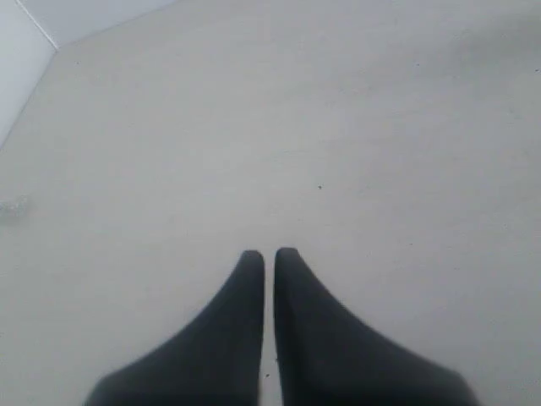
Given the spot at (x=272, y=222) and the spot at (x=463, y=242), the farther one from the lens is the spot at (x=272, y=222).
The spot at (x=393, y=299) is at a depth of 221 millimeters.
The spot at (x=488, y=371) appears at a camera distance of 188 millimeters.
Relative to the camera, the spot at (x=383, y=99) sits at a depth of 315 millimeters.
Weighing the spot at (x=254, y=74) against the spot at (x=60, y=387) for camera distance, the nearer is the spot at (x=60, y=387).
